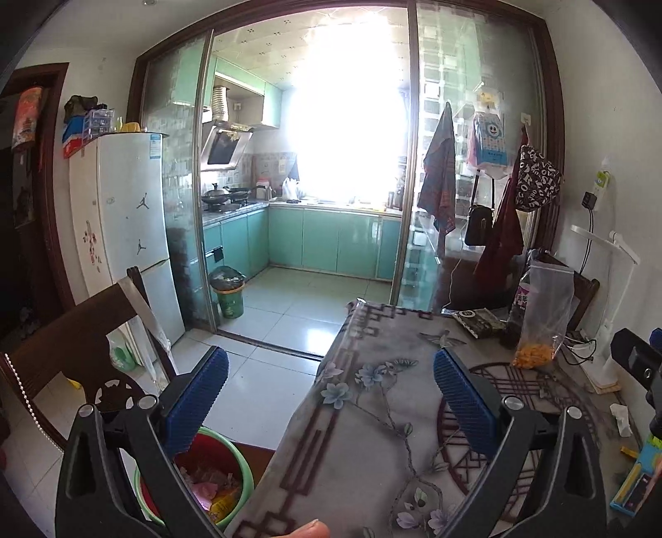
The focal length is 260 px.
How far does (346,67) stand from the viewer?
6.363 feet

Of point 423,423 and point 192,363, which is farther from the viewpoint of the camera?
point 192,363

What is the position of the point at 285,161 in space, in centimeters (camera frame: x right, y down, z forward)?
(-59.8, -152.5, 301.2)

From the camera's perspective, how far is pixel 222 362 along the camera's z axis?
0.105m

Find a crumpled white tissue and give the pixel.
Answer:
(621, 418)

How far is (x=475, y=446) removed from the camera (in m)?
0.066

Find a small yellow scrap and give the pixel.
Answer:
(629, 453)

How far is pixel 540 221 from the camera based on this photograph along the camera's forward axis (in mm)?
910

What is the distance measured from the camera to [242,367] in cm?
146.4

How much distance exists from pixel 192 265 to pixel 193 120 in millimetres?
994

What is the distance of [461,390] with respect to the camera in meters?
0.085

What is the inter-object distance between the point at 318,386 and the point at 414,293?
95.7 cm

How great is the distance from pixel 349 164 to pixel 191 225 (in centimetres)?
204.8

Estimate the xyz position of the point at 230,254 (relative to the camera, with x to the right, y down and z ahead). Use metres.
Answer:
(-0.934, -0.227, 2.215)

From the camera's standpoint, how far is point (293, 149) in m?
2.931

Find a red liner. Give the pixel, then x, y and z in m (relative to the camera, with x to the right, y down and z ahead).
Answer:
[225,457], at (-0.220, 0.369, 0.397)

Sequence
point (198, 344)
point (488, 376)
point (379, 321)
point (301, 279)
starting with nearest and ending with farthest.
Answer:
1. point (488, 376)
2. point (379, 321)
3. point (198, 344)
4. point (301, 279)

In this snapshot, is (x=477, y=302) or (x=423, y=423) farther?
(x=477, y=302)

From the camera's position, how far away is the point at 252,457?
0.569m

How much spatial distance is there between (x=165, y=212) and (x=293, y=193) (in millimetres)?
1670
